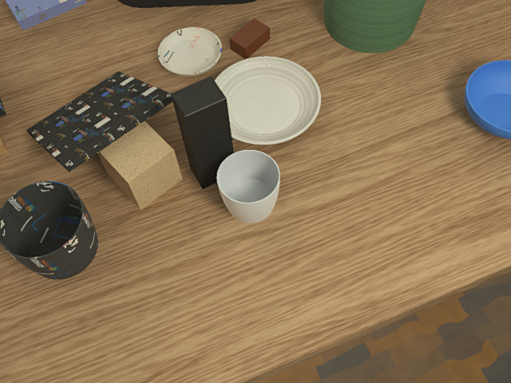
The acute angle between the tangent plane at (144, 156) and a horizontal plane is 0°.
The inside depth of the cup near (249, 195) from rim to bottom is 5 cm.
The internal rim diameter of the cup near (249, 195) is 6 cm.
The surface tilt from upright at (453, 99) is 90°.
